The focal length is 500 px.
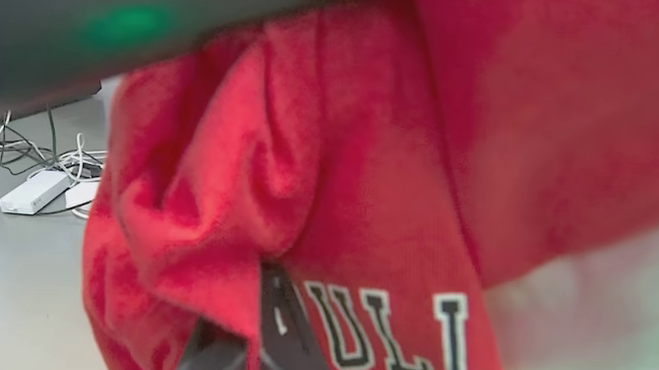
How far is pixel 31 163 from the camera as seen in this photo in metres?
1.360

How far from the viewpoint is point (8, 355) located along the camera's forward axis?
2.304 feet

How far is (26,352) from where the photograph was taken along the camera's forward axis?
71.1 cm

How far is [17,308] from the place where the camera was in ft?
2.634

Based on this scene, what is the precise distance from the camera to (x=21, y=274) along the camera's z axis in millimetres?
892

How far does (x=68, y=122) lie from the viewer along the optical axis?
5.565 feet

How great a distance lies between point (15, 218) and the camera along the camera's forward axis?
1.084m
